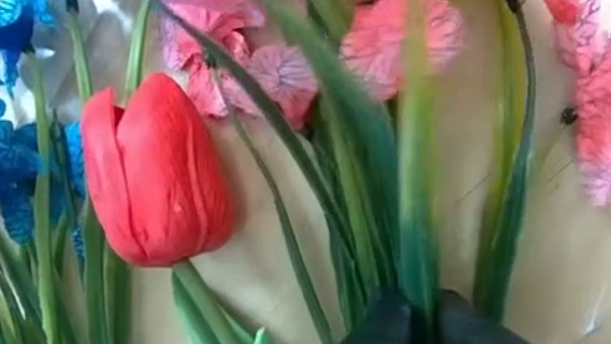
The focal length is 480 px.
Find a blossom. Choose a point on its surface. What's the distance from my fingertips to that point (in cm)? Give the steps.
Where the fingertips would meet: at (421, 308), depth ~ 11.0 cm
Blossom: at (159, 185), depth ~ 10.0 cm
Ahead = object depth - fingertip depth = 10.0 - 11.0 = -1.0 cm
Right of the fingertips ~ -5.6 cm
Down from the fingertips ~ -2.7 cm
Total distance = sqrt(ahead**2 + right**2 + down**2) = sqrt((-1.0)**2 + (-5.6)**2 + (-2.7)**2) = 6.3 cm
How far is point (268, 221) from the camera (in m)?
0.124
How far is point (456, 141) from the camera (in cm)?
10.6
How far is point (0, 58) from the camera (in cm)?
13.2
